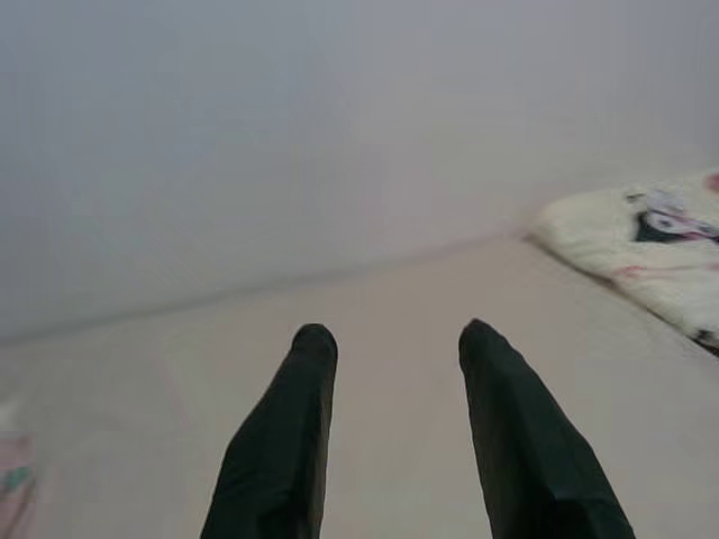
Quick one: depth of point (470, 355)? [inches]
3.8 inches
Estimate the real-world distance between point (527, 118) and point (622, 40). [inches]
8.9 inches
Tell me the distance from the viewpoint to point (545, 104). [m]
0.864 metres
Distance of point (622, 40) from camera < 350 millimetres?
nope
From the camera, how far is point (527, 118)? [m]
0.865 metres
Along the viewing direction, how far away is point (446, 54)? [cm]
78.2 centimetres
